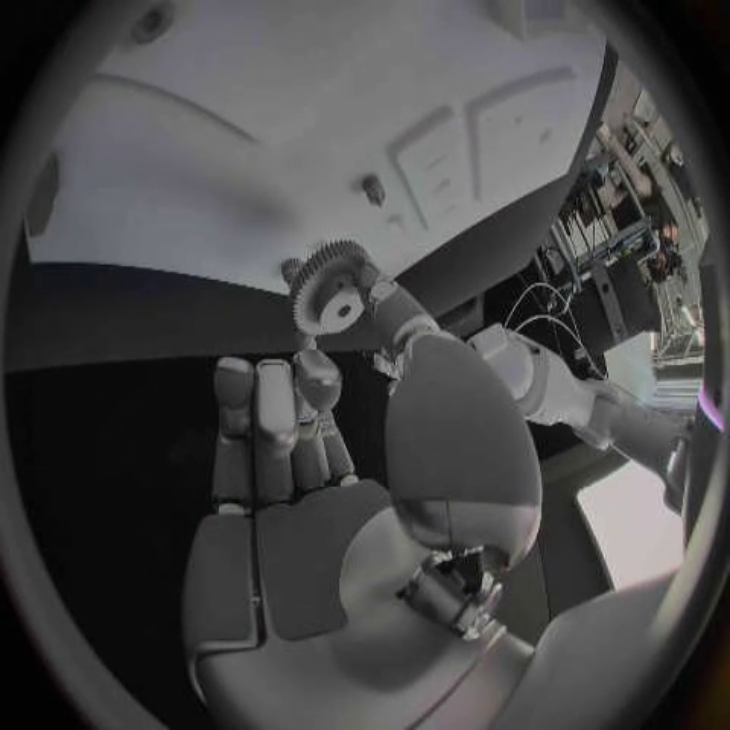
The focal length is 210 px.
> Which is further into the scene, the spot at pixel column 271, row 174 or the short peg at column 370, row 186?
The short peg at column 370, row 186
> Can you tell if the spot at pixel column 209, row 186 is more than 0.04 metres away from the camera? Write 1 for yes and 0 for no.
1
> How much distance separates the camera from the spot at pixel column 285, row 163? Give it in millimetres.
About 100 millimetres
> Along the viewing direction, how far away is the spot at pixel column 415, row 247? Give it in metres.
About 0.248 metres
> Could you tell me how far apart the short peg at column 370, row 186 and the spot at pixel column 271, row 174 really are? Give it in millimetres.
About 72 millimetres
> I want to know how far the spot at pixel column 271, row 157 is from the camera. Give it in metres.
About 0.093 metres
